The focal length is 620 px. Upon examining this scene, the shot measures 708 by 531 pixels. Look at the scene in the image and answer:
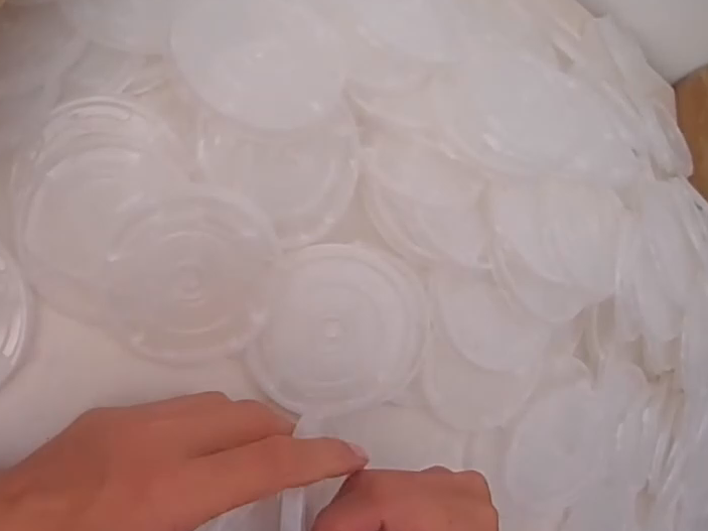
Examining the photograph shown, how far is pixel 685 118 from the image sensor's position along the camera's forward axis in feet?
1.93

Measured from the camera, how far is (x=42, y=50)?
0.820 feet

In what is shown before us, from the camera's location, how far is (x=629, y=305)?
0.38m

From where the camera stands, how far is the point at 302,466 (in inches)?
8.67

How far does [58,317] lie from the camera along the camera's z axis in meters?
0.27

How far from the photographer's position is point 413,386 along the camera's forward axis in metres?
0.35

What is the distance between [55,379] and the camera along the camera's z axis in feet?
0.86

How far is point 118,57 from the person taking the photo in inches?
10.74
